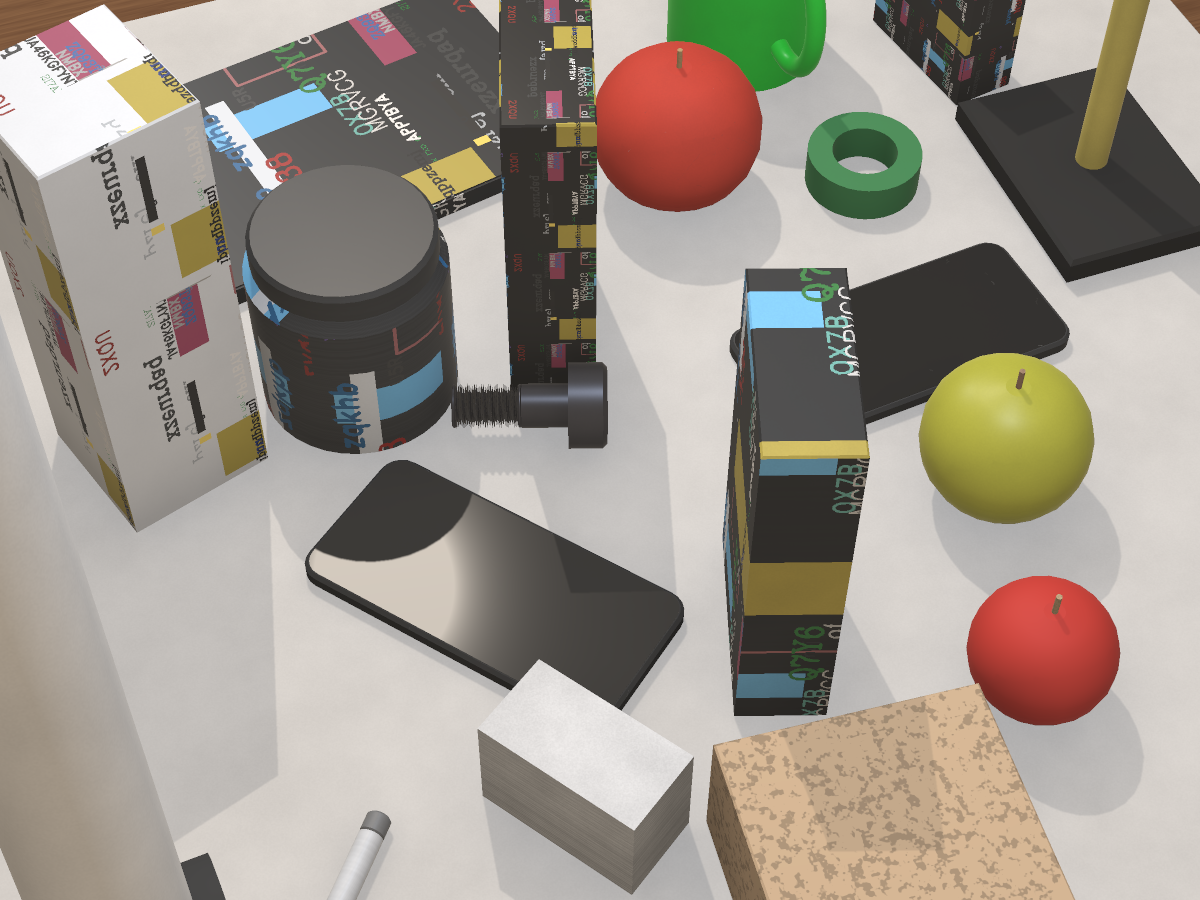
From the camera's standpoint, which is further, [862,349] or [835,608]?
[862,349]

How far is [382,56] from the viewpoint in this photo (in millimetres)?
1081

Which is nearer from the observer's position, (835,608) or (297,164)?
(835,608)

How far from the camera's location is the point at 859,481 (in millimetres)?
728

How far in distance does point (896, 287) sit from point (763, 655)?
0.244 m

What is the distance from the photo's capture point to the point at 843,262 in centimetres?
100.7

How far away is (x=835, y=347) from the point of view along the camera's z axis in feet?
2.455

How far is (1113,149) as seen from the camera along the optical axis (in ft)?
3.394

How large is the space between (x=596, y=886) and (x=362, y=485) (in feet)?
0.715

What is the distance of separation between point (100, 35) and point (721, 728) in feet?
1.184

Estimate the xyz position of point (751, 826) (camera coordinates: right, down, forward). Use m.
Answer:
(0.054, 0.135, 0.752)

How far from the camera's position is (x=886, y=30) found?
110.7cm

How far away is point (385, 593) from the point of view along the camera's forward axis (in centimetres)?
87.6

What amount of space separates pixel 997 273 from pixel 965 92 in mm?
127

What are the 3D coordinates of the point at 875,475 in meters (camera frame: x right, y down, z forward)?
(0.121, 0.011, 0.926)

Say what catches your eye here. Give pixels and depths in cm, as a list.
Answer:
- box [792, 488]: 73.1 cm

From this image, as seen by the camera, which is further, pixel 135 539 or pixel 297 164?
pixel 297 164

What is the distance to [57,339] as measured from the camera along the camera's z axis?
842mm
